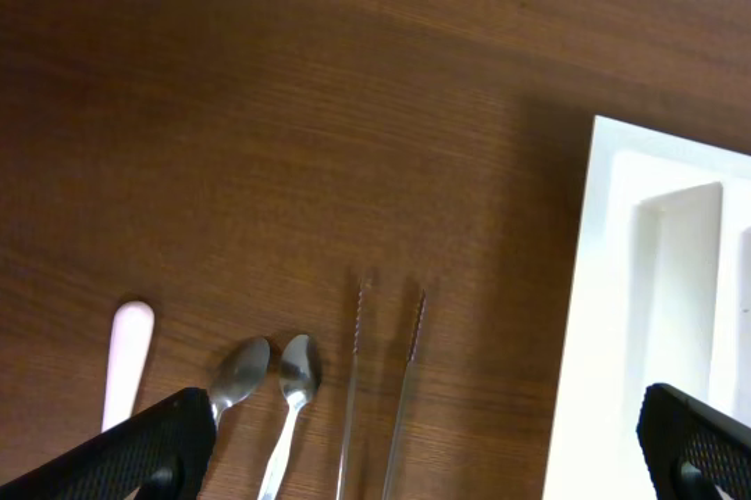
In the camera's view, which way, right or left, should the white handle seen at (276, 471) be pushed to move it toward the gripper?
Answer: right
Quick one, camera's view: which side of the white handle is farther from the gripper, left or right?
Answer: left
